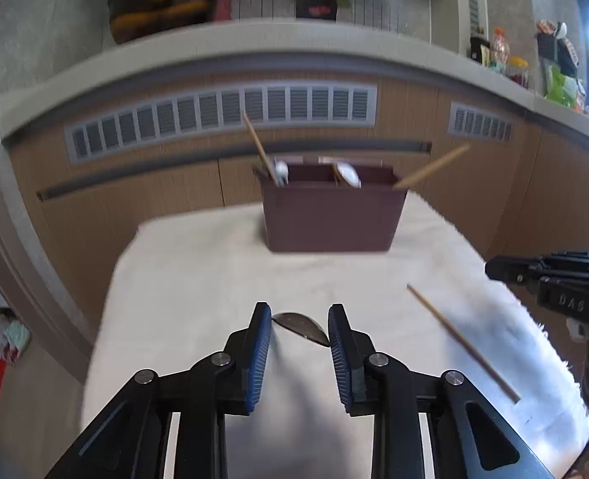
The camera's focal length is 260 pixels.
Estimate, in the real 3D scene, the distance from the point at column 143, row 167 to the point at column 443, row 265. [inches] 20.5
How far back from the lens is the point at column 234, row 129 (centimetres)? 39.5
